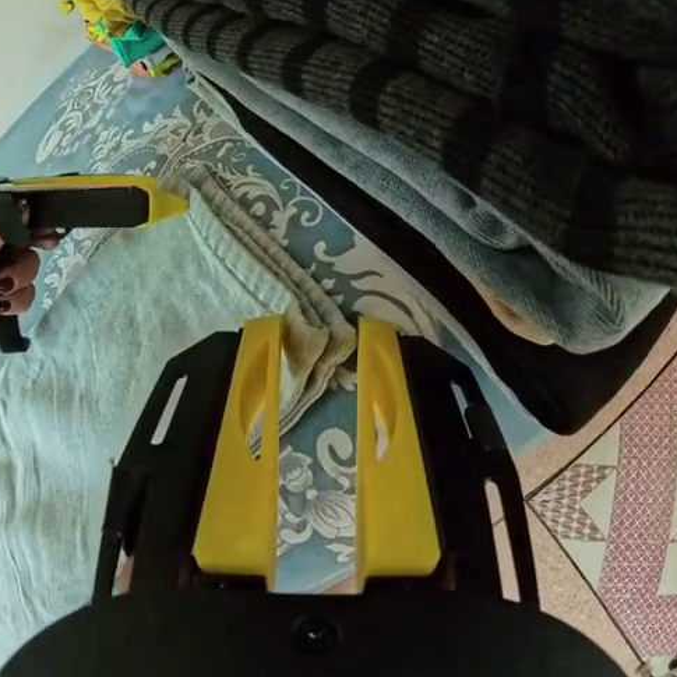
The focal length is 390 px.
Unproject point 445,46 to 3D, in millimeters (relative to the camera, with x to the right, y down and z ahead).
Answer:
(22, -57, 64)

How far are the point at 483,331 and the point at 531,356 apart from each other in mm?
25

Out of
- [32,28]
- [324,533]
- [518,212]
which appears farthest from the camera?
[32,28]

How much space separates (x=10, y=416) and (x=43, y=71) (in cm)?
76.6

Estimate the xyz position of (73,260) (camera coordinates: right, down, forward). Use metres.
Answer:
(-0.273, -0.081, 0.344)

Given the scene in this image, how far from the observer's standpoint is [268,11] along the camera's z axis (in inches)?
3.59

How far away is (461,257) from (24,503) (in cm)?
39.7

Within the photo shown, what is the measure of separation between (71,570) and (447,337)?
32.5cm

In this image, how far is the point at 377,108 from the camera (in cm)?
7.8

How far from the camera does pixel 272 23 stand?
3.85 inches

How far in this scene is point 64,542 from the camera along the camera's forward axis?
242 mm

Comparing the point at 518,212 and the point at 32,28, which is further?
the point at 32,28

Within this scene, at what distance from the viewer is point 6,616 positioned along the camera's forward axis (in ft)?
0.73

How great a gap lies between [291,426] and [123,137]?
399 millimetres

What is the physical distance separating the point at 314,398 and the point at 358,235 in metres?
0.11

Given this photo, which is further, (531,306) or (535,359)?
(535,359)

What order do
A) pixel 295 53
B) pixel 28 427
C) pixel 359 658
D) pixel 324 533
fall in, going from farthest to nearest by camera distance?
1. pixel 28 427
2. pixel 324 533
3. pixel 295 53
4. pixel 359 658

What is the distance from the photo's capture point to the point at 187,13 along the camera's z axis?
12.8 centimetres

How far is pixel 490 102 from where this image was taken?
0.07 metres

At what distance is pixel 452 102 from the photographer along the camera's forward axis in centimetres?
6.9

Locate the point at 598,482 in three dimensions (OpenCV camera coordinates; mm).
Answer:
(554, 302, 702)

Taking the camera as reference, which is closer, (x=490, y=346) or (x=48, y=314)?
(x=490, y=346)

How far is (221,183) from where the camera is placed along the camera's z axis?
0.30m
